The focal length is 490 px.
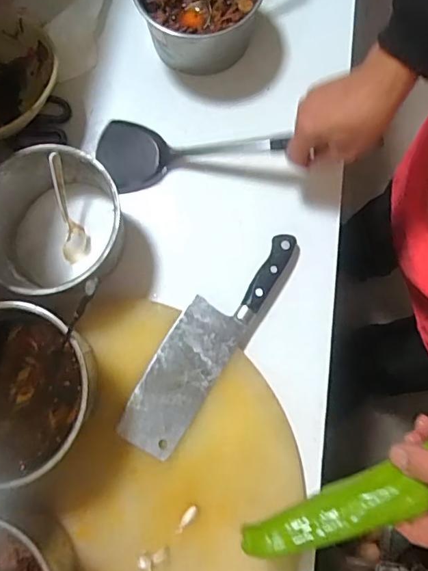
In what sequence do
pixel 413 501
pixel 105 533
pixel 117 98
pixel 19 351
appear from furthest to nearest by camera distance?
pixel 117 98 → pixel 105 533 → pixel 19 351 → pixel 413 501

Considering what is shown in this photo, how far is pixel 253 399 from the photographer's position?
557mm

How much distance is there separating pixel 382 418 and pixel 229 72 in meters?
0.961

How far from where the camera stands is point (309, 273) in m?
0.614

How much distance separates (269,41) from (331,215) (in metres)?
0.254

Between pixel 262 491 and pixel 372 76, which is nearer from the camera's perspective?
pixel 372 76

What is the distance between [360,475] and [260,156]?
34.0 centimetres

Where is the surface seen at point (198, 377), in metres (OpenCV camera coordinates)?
(-0.018, 0.096, 0.555)

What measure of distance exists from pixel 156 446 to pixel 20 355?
170 mm

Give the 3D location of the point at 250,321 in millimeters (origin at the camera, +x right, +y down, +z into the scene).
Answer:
(40, 36, 567)

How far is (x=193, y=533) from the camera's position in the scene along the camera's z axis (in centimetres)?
53.3

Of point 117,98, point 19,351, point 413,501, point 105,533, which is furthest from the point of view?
point 117,98

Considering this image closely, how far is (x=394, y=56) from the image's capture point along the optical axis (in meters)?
0.413

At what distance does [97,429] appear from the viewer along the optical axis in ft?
1.836

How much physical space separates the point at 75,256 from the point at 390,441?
3.207ft

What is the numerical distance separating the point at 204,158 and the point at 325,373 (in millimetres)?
288

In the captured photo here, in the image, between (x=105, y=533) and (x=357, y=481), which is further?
(x=105, y=533)

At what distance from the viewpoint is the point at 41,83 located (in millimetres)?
576

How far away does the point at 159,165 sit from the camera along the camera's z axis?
0.600 metres

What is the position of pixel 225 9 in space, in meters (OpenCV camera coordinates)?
(0.015, -0.346, 0.572)

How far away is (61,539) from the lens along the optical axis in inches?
21.16

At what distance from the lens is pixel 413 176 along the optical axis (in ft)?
2.167

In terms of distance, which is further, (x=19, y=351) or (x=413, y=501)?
(x=19, y=351)
